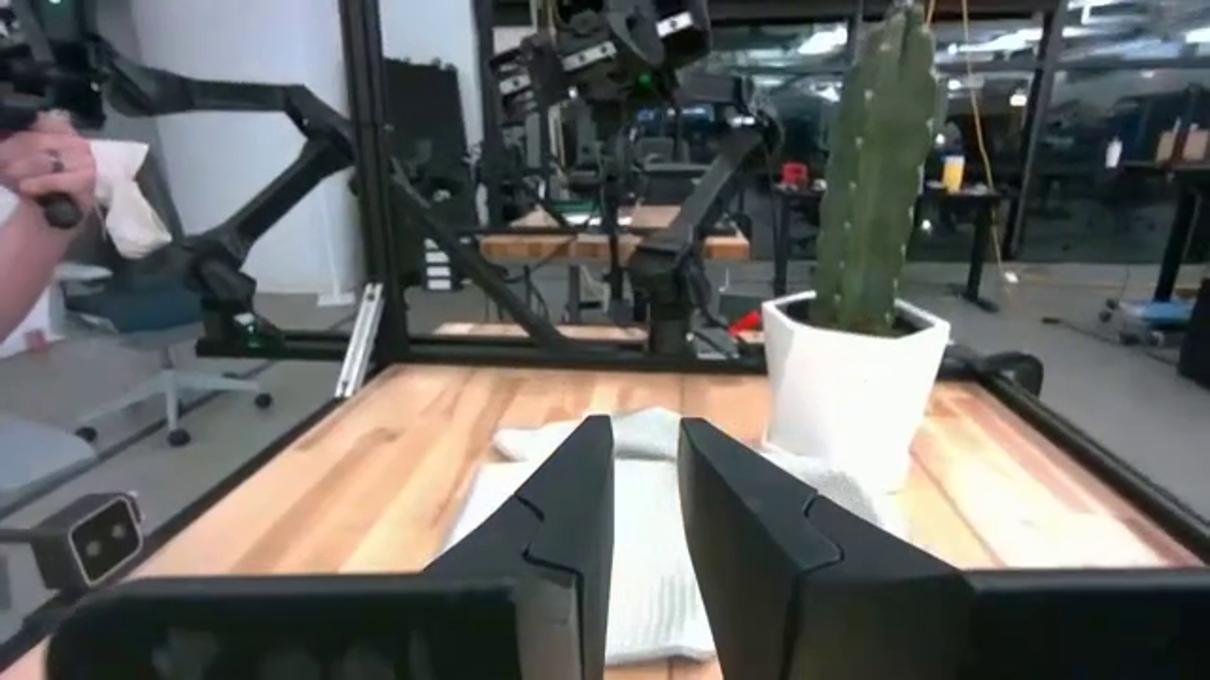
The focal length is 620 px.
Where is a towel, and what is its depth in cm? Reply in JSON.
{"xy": [137, 229], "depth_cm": 248.6}
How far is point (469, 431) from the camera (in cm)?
61.3
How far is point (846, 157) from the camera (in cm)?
44.5
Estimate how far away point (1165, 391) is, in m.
2.731
